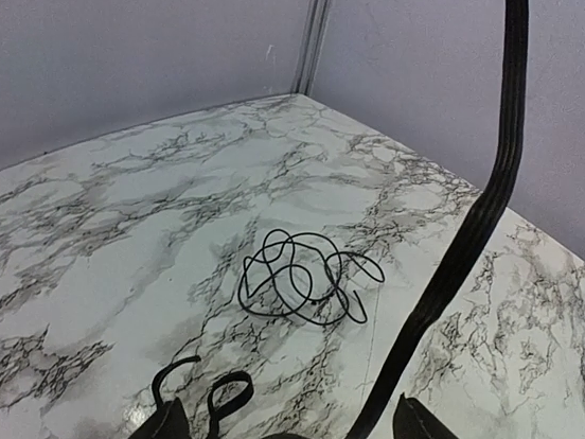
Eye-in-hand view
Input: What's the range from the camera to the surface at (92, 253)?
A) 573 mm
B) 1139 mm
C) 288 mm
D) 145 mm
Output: C
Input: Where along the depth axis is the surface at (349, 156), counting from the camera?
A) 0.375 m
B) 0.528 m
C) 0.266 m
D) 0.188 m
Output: B
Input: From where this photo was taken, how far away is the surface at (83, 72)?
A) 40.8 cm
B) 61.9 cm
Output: A
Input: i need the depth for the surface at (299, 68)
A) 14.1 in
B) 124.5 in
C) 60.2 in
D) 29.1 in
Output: D
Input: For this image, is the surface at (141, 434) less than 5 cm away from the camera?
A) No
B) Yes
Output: A
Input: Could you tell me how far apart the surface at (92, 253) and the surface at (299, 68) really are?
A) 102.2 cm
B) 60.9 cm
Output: B
